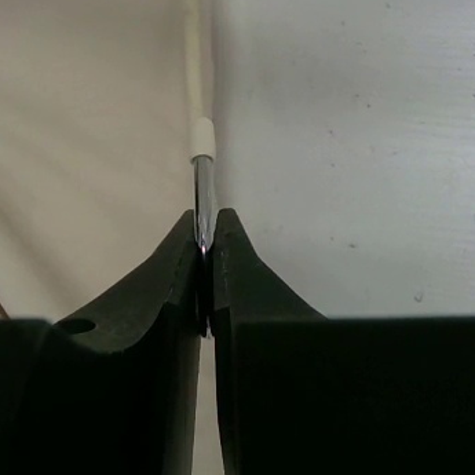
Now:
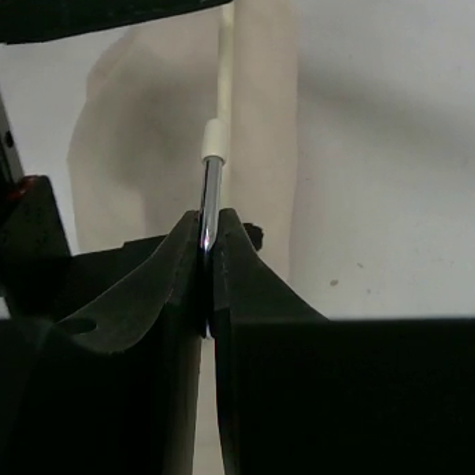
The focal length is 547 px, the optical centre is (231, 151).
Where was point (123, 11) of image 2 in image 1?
moved
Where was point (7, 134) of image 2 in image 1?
moved
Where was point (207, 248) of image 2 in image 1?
on the gripper
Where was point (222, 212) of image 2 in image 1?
on the gripper
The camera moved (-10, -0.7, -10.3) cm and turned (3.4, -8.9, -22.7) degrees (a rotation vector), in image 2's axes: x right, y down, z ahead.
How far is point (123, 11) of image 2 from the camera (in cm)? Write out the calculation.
Same point in image 1: it moved, so can't triangulate
Estimated depth ≈ 15.1 cm
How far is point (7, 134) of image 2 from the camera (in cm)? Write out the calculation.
Same point in image 1: it moved, so can't triangulate
Estimated depth ≈ 19.8 cm
